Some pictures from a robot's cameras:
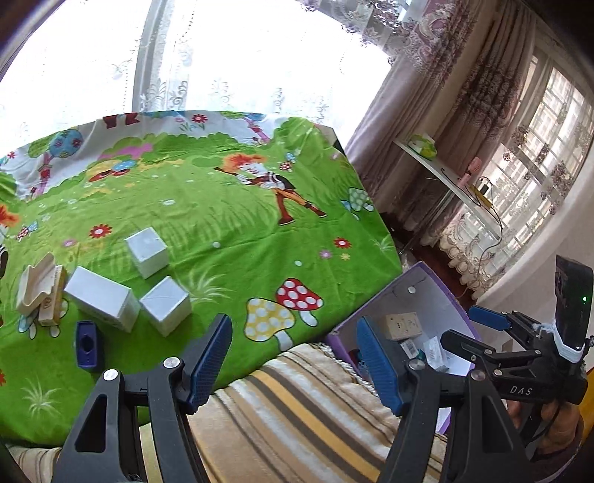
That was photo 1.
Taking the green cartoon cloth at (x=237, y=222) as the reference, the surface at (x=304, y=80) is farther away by 30.1 cm.
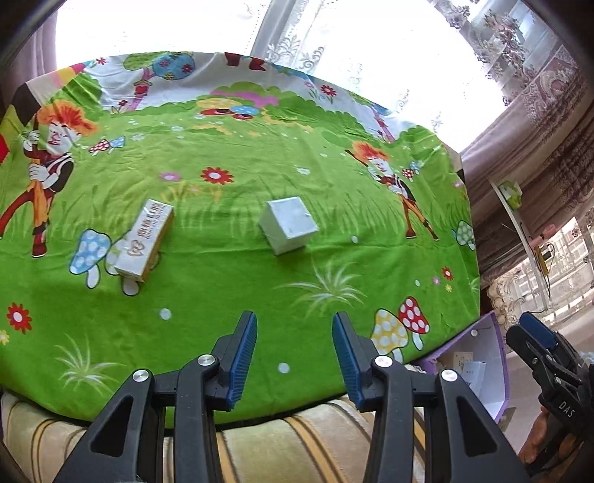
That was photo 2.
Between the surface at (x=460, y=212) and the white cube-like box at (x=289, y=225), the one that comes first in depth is the white cube-like box at (x=289, y=225).
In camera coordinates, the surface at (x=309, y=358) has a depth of 19.7 cm.
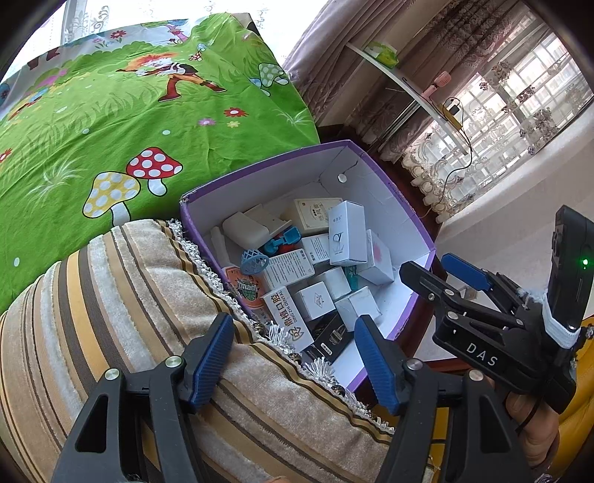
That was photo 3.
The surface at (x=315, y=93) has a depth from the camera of 89.9 cm.
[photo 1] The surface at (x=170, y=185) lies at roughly 35.9 cm from the camera.
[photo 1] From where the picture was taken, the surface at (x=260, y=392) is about 16.9 cm away.
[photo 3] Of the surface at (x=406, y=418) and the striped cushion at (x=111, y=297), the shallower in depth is the surface at (x=406, y=418).
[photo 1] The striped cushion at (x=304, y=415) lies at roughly 14.6 cm from the camera.
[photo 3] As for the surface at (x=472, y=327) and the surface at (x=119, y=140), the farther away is the surface at (x=119, y=140).
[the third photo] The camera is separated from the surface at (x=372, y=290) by 38.4 cm.
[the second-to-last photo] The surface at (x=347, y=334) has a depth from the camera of 9.5 cm.
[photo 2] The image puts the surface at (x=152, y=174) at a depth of 22.4 cm.
